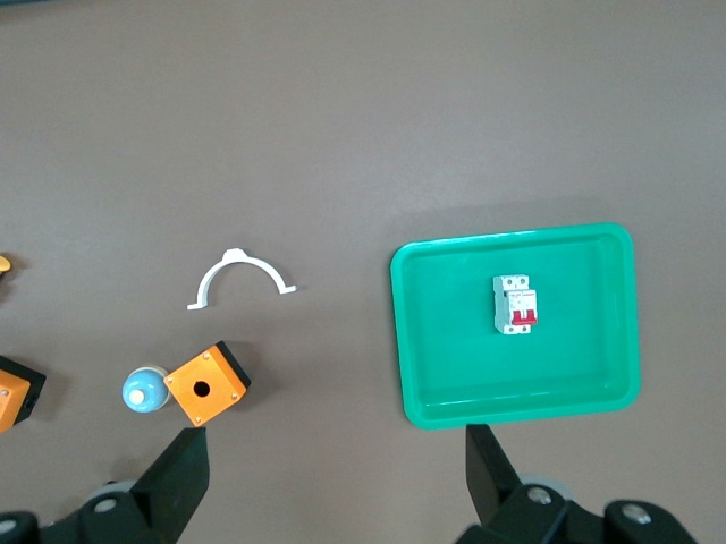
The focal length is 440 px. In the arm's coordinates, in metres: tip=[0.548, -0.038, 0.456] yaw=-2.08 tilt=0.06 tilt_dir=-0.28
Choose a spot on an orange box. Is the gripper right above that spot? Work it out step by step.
Orange box: pixel (212, 382)
Going straight down, the gripper lands at: (359, 296)
Gap right in the image: about -0.189 m
Gap up in the image: about -0.102 m
Image right, in the arm's axes = (cos(yaw), sin(yaw)) = (cos(-2.08), sin(-2.08)) = (-0.487, -0.873)
Image up, in the arm's axes = (-sin(yaw), cos(yaw)) = (0.873, -0.487)
Move = gap right * image right + gap up * image up = -0.189 * (-0.487, -0.873) + (-0.102) * (0.873, -0.487) = (0.003, 0.215) m
Goal = tip + move = (0.548, -0.038) + (0.003, 0.215) = (0.551, 0.177) m
Length of the move = sqrt(0.003^2 + 0.215^2) = 0.215 m
Lined up (within 0.02 m)? 0.215 >= 0.02, so no
